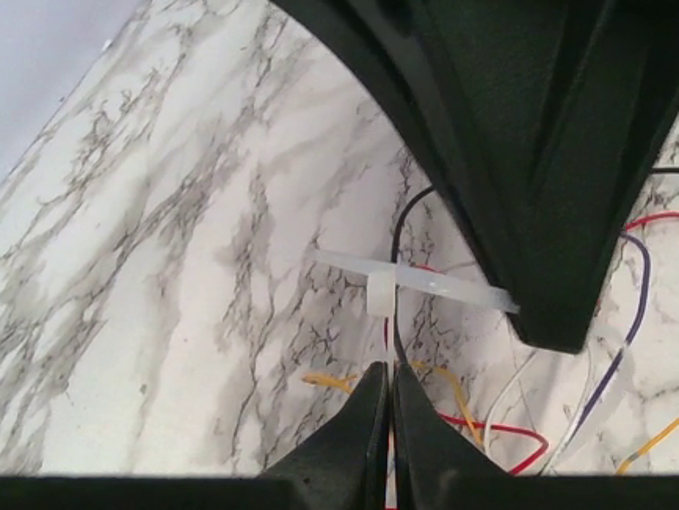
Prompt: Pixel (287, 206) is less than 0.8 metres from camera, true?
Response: Yep.

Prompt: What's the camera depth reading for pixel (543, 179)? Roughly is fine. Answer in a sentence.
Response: From the viewpoint of this photo, pixel (543, 179) is 0.12 metres away.

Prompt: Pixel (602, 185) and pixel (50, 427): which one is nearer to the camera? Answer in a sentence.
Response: Of pixel (602, 185) and pixel (50, 427), the lower depth value goes to pixel (602, 185).

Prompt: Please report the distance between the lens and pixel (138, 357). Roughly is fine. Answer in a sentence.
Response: Pixel (138, 357) sits 0.35 metres from the camera.

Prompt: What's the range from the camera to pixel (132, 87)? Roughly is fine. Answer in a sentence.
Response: Pixel (132, 87) sits 0.54 metres from the camera.

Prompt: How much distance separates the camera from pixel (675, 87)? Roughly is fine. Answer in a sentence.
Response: The camera sees pixel (675, 87) at a depth of 0.12 metres.

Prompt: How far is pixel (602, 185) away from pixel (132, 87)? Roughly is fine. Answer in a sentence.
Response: distance from pixel (602, 185) to pixel (132, 87) is roughly 0.48 metres

